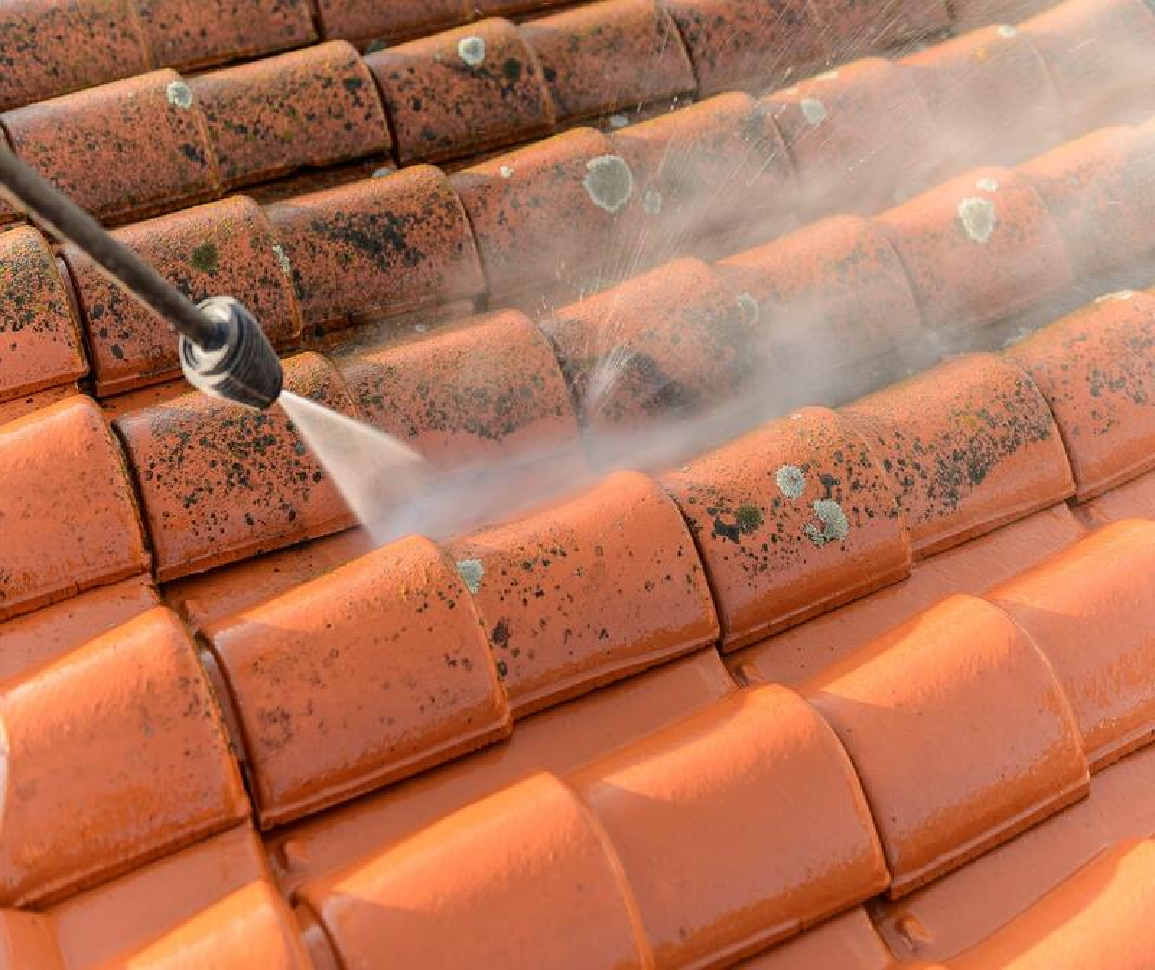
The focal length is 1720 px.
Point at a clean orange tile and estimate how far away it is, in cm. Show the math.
Location: (953, 735)
Edge pixels: (921, 614), (979, 853)
Span in the image = √((979 - 921)² + (853 - 614)²) = 246 px
Actual span ≈ 18.4 cm
Distance = focal length · actual span / span in the image = 1720 · 18.4 / 246 = 128.7 cm
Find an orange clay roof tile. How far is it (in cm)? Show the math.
Location: (348, 673)
Edge pixels: (244, 745), (475, 612)
Span in the image = √((475 - 244)² + (745 - 612)²) = 267 px
Actual span ≈ 19.4 cm
Distance = focal length · actual span / span in the image = 1720 · 19.4 / 267 = 125.0 cm
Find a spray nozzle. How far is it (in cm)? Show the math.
Location: (233, 355)
Edge pixels: (199, 303), (264, 407)
Span in the image = √((264 - 199)² + (407 - 303)²) = 123 px
Actual span ≈ 8.1 cm
Distance = focal length · actual span / span in the image = 1720 · 8.1 / 123 = 113.3 cm
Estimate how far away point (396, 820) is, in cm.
125.4
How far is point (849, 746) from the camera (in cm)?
126.1
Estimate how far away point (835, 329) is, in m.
1.606
